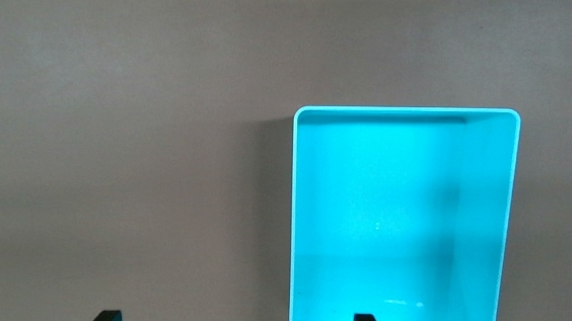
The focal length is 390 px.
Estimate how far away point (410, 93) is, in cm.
50.4
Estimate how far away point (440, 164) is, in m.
0.52
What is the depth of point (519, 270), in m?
0.54
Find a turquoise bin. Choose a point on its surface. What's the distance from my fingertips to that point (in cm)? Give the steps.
Where the fingertips would meet: pixel (241, 320), depth ~ 16.4 cm
Turquoise bin: pixel (403, 188), depth ~ 52.7 cm
Forward = object depth - fingertip depth = 52.7 - 16.4 = 36.3 cm
Right of the fingertips ~ 19.4 cm
Down from the fingertips ~ -4.5 cm
Distance = sqrt(forward**2 + right**2 + down**2) = sqrt(36.3**2 + 19.4**2 + (-4.5)**2) = 41.4 cm
